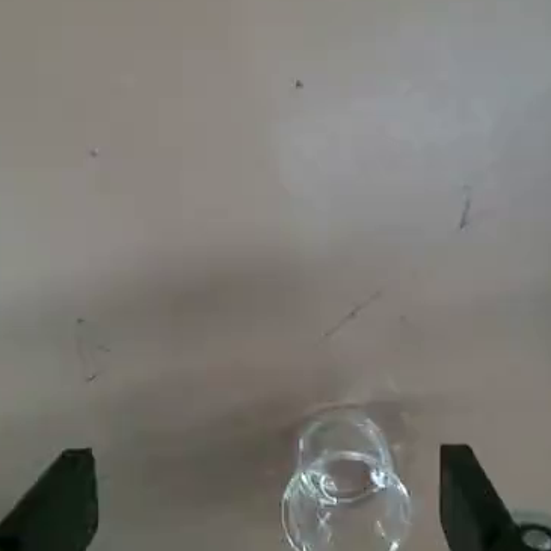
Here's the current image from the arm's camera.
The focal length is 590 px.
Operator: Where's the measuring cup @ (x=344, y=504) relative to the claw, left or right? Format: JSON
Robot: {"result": "right"}
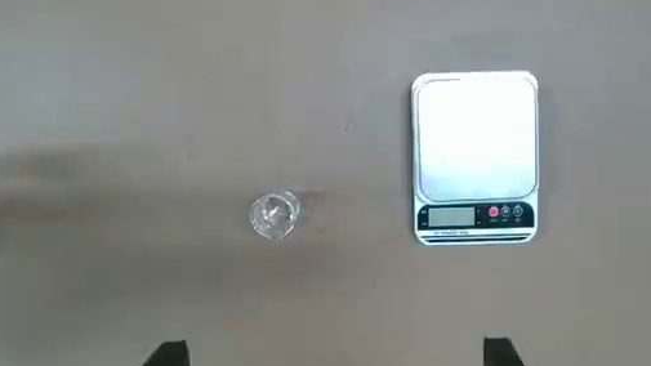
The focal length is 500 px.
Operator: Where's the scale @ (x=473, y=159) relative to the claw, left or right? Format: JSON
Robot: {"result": "right"}
